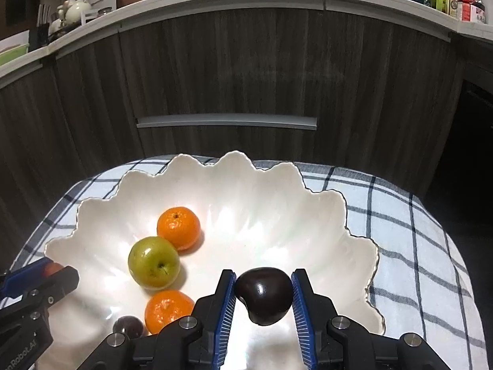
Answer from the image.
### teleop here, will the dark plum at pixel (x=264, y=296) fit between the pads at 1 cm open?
no

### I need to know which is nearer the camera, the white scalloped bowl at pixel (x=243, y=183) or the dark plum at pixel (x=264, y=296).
The dark plum, by the look of it.

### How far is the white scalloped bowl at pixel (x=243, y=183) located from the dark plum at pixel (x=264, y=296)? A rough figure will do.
0.17 m or so.

